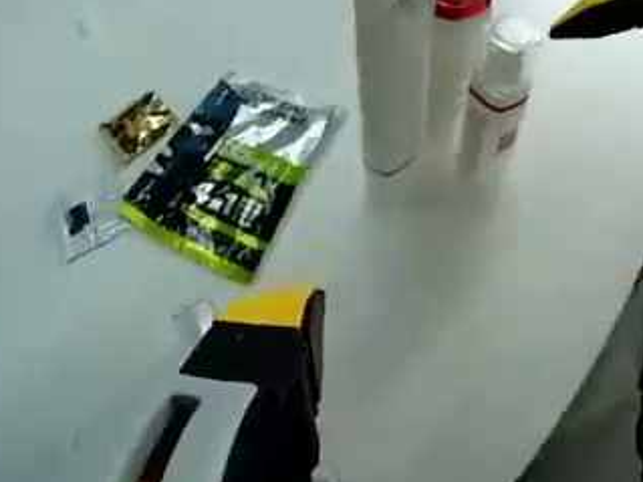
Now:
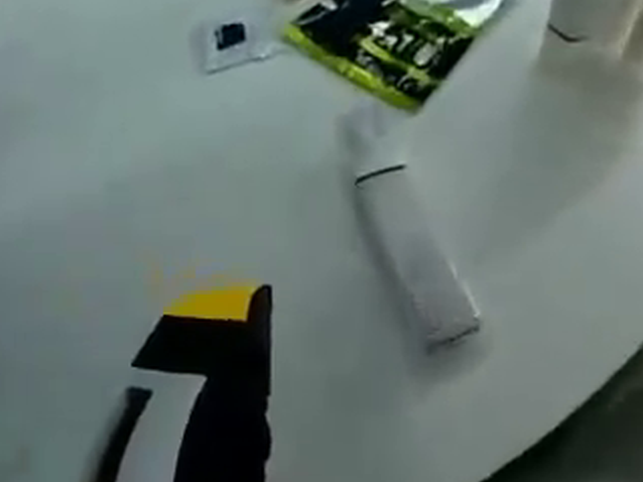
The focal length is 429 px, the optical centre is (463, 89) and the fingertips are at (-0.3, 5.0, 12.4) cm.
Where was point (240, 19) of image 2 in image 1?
[83, 197]
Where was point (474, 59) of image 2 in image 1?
[303, 206]
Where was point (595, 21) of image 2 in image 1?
[406, 153]
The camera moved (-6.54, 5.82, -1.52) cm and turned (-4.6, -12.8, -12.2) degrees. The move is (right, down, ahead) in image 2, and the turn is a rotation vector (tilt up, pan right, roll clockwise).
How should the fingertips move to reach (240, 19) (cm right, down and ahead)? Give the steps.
Match in image 1: (83, 197)
Lens distortion: too large to triangulate
Estimated depth ≈ 29.5 cm
Right of the camera ≈ -17.1 cm
Down from the camera ≈ -5.4 cm
From the fingertips = (right, down, depth) - fingertips = (-17.1, -5.4, 29.5) - (-0.3, 5.0, 12.4) = (-16.8, -10.4, 17.1) cm
Is that point where the fingertips would close? no
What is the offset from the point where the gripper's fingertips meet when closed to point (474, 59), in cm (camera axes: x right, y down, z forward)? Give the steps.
Match in image 1: (303, 206)
Lens distortion: too large to triangulate
Estimated depth ≈ 29.6 cm
Right of the camera = (x - centre x) * depth / focal length = (474 - 463) * 29.6 / 429 = 0.8 cm
Down from the camera = (y - centre y) * depth / focal length = (59 - 89) * 29.6 / 429 = -2.1 cm
From the fingertips = (right, down, depth) - fingertips = (0.8, -2.1, 29.6) - (-0.3, 5.0, 12.4) = (1.1, -7.1, 17.2) cm
Is that point where the fingertips would close? no
